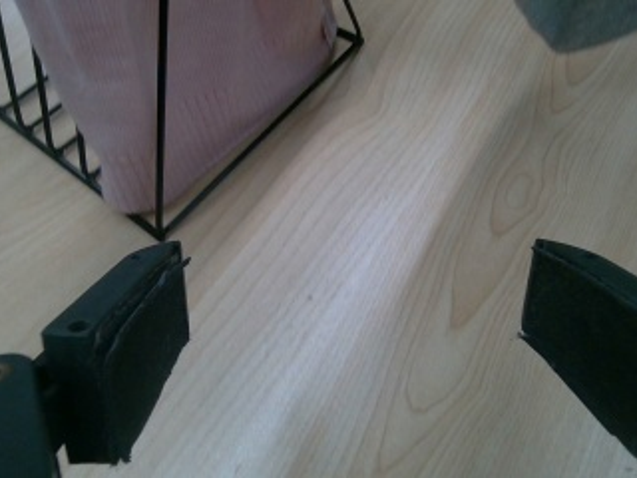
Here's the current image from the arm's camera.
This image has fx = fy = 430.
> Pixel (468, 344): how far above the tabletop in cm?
0.0 cm
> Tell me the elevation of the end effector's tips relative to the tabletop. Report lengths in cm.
9.6 cm
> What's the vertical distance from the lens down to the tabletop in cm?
20.0 cm
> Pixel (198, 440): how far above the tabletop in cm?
0.0 cm
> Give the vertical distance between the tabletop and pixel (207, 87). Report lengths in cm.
5.1 cm
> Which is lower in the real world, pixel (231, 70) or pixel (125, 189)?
pixel (125, 189)
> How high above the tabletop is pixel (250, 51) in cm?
5.0 cm
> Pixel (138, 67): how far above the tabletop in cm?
8.7 cm
